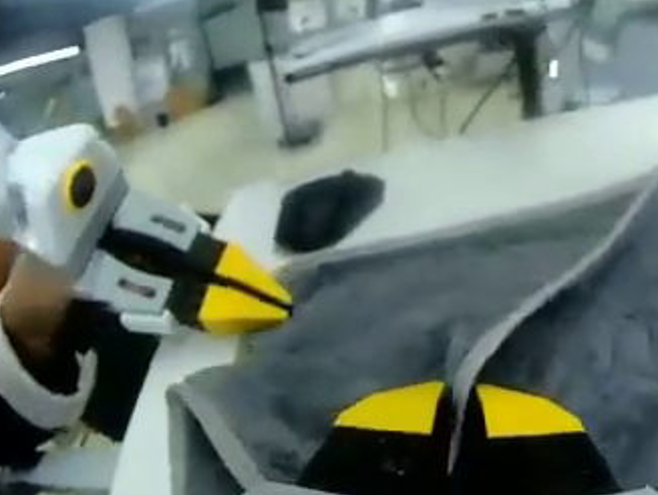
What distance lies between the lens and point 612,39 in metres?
1.566

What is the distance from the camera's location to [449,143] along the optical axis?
0.411 metres

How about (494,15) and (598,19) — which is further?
(598,19)

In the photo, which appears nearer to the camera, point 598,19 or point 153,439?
point 153,439

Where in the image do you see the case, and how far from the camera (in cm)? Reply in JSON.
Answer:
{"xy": [326, 210], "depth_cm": 30.0}

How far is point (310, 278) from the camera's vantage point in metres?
0.259

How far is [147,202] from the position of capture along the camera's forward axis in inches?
10.11

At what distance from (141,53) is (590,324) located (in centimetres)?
507.6

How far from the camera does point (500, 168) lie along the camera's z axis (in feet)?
1.077

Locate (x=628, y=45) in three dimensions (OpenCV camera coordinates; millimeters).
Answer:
(1377, -954, 1481)

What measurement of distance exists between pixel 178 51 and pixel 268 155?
7.049ft

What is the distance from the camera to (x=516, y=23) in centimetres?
33.5

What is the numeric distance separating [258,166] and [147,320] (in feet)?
9.952

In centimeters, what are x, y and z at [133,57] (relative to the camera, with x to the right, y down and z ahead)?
(-234.9, -197.3, 414.6)

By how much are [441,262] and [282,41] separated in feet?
12.661

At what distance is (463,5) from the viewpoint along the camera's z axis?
0.410m

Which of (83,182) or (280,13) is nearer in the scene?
(83,182)

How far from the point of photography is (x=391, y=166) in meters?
0.400
